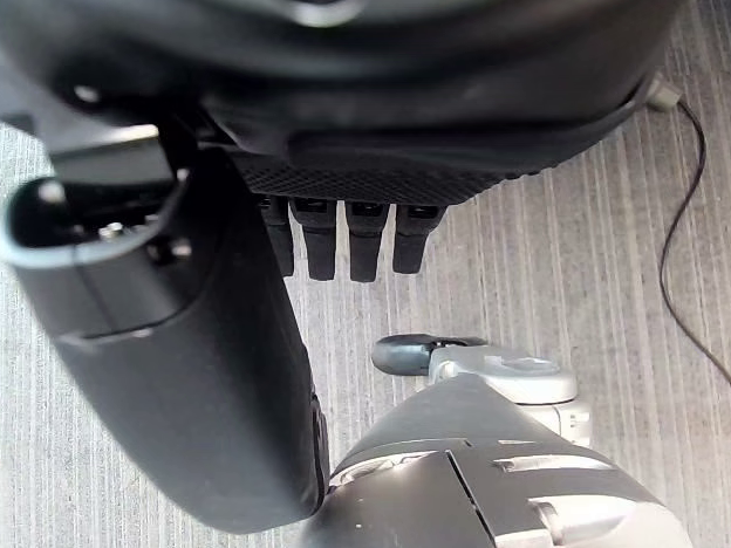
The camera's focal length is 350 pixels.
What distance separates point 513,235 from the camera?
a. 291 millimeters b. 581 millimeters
b.
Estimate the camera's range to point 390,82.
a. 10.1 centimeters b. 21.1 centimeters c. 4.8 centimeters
c.
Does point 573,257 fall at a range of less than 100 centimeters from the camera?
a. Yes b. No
a.
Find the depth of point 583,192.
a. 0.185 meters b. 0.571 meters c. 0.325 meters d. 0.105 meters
b.
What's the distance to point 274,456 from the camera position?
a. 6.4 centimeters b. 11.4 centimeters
a.
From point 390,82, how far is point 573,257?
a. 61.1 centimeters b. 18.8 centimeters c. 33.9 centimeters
a.
